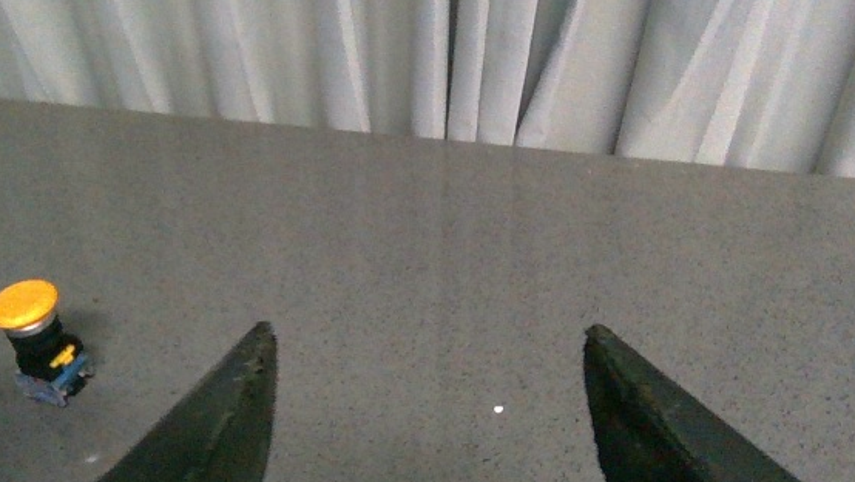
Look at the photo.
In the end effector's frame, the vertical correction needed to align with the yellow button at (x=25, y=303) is 15.8 cm down.
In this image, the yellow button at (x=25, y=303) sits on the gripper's left.
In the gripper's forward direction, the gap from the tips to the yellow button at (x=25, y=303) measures 20.1 cm.
